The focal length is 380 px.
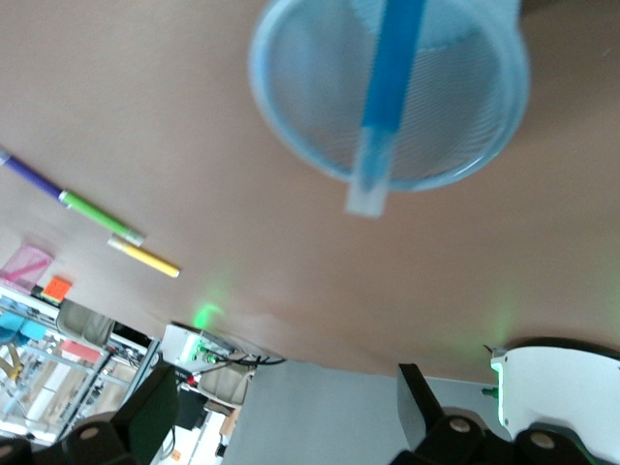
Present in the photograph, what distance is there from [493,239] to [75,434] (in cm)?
31.9

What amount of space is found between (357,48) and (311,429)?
3.511 ft

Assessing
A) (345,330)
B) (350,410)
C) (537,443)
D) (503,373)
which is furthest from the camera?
(350,410)

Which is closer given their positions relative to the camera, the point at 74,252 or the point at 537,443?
the point at 537,443

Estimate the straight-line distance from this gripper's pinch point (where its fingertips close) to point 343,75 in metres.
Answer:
0.139

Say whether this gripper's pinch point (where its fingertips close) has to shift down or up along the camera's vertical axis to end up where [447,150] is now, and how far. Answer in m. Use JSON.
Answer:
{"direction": "up", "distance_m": 0.094}

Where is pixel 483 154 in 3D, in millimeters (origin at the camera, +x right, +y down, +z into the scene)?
(60, -28, 131)

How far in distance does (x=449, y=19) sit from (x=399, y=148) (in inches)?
2.96

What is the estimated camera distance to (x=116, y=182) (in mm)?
464

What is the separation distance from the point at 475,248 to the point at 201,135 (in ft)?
0.875

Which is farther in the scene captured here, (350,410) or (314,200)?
(350,410)

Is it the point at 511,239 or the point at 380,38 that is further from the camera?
the point at 511,239

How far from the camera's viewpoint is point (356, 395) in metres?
1.014

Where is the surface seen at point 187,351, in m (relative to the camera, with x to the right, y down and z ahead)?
(-0.375, 0.352, 1.122)

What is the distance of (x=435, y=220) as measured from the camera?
327mm

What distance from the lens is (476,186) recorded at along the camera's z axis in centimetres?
27.8

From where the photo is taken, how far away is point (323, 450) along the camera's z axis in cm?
99.4

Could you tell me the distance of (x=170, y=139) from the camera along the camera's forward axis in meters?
0.351

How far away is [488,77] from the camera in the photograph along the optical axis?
0.484 ft

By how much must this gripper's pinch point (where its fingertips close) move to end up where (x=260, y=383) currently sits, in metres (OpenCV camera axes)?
(-0.165, 0.442, 1.095)

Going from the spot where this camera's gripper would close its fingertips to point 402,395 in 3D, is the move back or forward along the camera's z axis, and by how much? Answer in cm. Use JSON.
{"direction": "back", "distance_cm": 2.4}

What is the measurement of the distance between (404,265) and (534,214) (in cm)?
15.5

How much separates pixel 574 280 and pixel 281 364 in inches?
40.14

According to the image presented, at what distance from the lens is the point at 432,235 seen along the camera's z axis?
348 mm

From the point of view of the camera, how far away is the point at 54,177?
515mm

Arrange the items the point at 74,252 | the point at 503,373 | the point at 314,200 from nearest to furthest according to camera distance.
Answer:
1. the point at 314,200
2. the point at 503,373
3. the point at 74,252

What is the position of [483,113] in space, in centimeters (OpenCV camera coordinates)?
(6.5, -4.6, 14.1)
